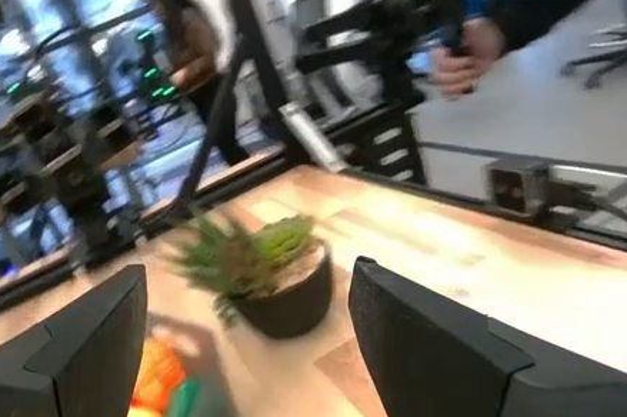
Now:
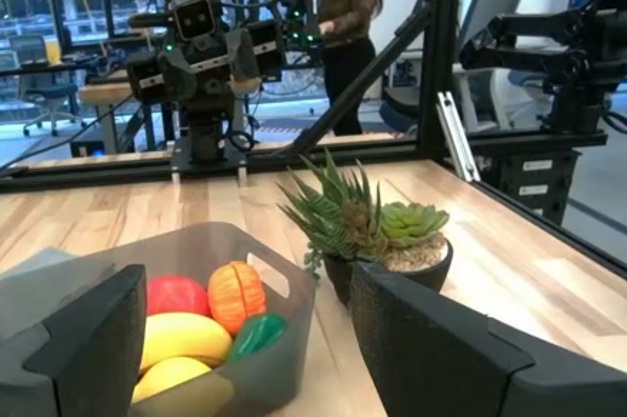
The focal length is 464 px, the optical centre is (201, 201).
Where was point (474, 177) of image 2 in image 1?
[338, 167]
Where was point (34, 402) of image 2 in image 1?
on the gripper
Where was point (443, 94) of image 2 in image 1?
[284, 108]
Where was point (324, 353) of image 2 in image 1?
[255, 388]
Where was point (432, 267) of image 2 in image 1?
[314, 272]
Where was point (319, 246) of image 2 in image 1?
[217, 291]
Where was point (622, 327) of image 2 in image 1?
[482, 254]
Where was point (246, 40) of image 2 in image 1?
[90, 127]
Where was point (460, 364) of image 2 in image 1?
on the gripper
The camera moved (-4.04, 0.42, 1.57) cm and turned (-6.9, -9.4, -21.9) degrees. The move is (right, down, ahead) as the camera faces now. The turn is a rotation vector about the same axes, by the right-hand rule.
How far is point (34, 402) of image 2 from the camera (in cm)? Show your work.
Match in image 1: it moves with the camera, so can't triangulate
Depth ≈ 5.4 cm
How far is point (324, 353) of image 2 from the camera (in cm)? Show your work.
Match in image 1: (255, 388)
Lens distortion: small
Without the rotation = (255, 388) rotated by (6.9, 9.4, 21.9) degrees = (266, 350)
Shift in x = 266 − 324 = -58 px
Pixels from centre = 266 − 201 = 65 px
Depth = (focal length × move right − pixels from centre × move ahead) / shift = (464 × (-4.04) − 65 × 1.57) / (-58) = (-1874.56 − 102.05) / (-58) = -1976.61 / (-58) = 34.1 cm
